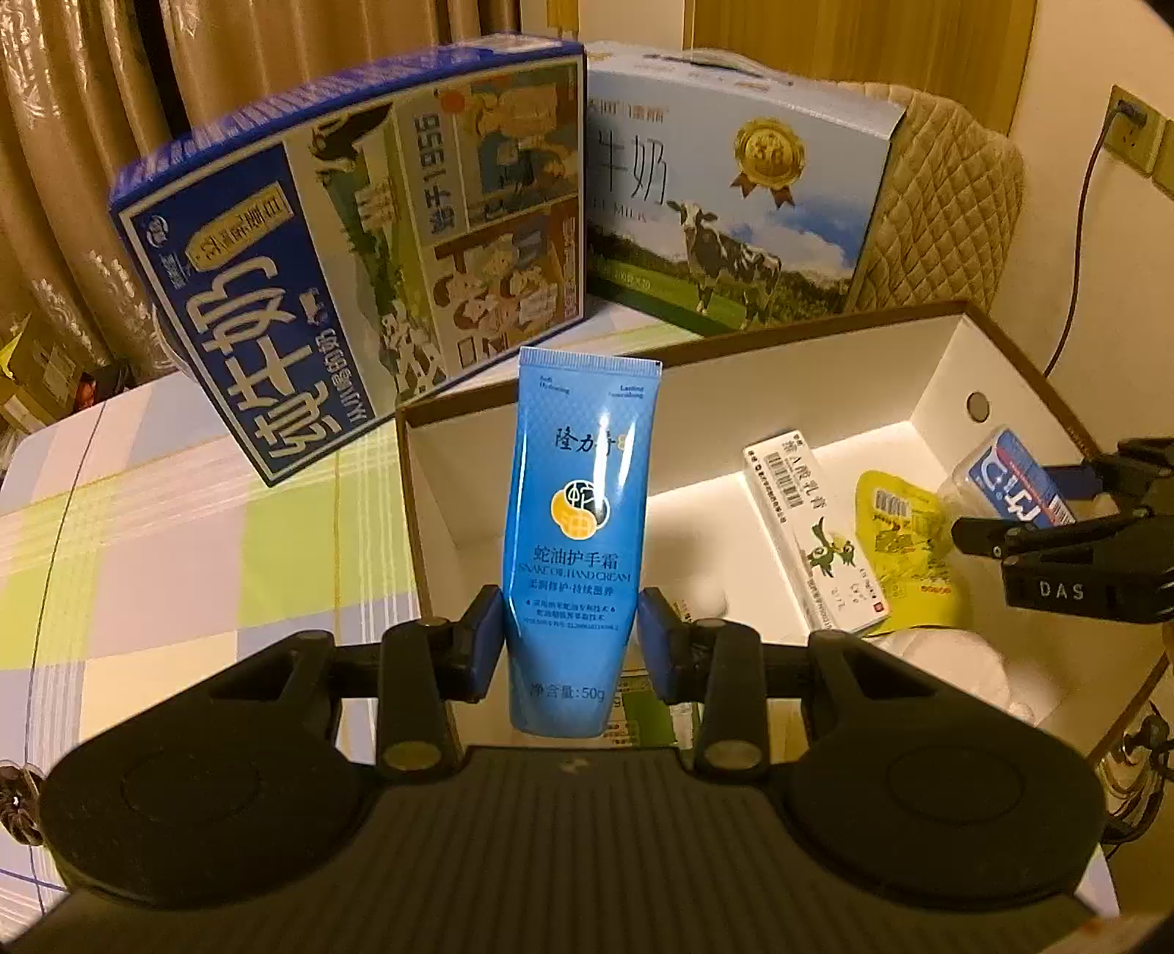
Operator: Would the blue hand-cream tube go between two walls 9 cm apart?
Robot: Yep
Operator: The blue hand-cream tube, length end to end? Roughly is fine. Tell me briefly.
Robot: Maybe 11 cm.
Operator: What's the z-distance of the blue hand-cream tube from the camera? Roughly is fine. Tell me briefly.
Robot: Depth: 16 cm.
